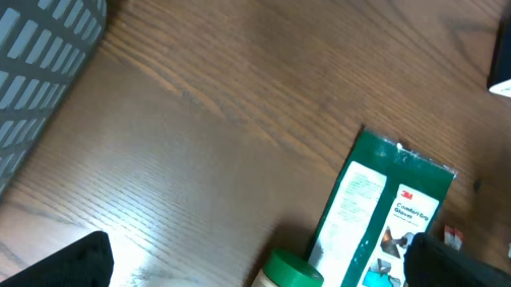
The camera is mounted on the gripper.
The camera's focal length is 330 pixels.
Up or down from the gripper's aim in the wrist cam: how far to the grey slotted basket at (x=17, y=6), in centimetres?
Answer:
5.6 up
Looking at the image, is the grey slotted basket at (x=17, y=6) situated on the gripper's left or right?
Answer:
left
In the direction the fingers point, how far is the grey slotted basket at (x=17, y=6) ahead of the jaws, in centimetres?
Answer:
12.9
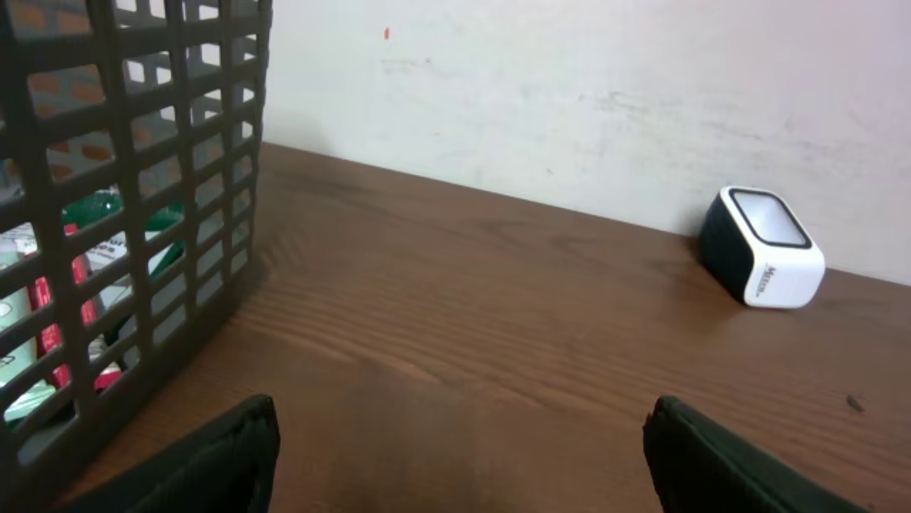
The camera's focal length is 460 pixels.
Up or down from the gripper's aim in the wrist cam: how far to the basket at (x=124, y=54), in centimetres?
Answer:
6.5 up
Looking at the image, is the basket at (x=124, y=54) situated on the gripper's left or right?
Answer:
left
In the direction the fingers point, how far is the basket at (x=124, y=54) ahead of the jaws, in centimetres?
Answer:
11.4
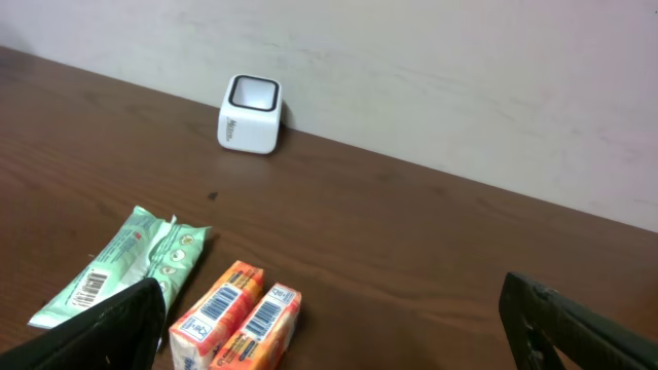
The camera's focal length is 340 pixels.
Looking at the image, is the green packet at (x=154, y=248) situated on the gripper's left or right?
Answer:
left
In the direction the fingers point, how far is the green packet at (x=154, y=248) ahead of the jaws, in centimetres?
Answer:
16.3
